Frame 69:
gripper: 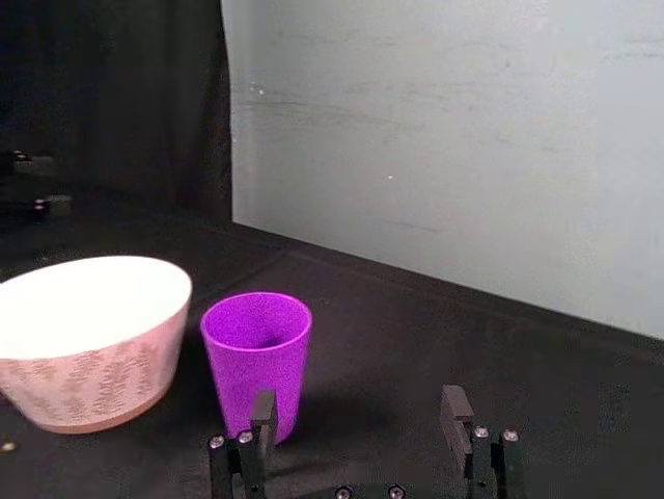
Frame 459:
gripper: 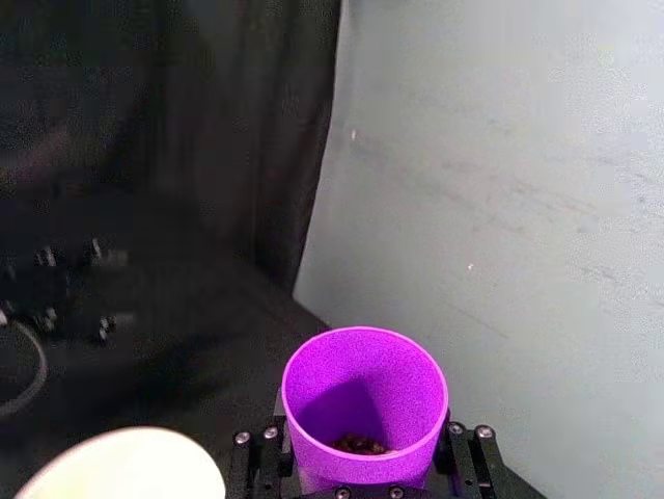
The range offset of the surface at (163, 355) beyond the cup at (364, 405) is 32.0 cm.
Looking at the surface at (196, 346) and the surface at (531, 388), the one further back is the surface at (531, 388).
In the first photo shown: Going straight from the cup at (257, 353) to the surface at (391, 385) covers 14.6 cm.
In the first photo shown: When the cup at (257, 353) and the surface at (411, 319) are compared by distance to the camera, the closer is the cup at (257, 353).
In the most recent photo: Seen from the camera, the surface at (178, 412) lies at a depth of 42.3 cm.
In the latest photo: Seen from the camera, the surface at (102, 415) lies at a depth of 40.8 cm.
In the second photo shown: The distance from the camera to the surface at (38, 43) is 61.9 cm.
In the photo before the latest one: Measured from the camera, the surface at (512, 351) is 36.4 cm away.
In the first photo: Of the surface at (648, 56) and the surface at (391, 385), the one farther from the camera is the surface at (648, 56).
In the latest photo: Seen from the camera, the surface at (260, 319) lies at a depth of 56.7 cm.
